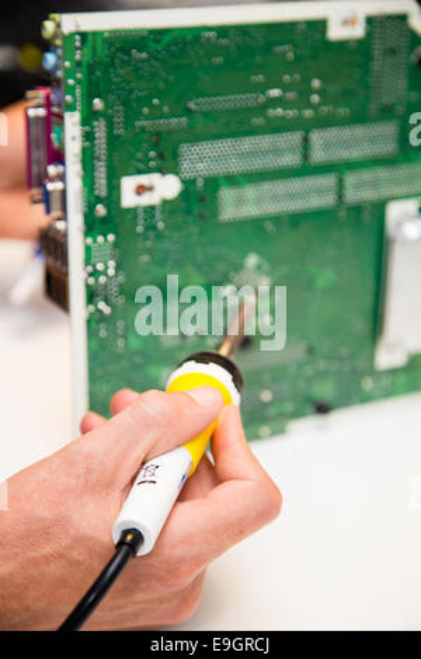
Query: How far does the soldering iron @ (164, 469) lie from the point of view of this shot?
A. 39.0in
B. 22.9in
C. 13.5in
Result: B
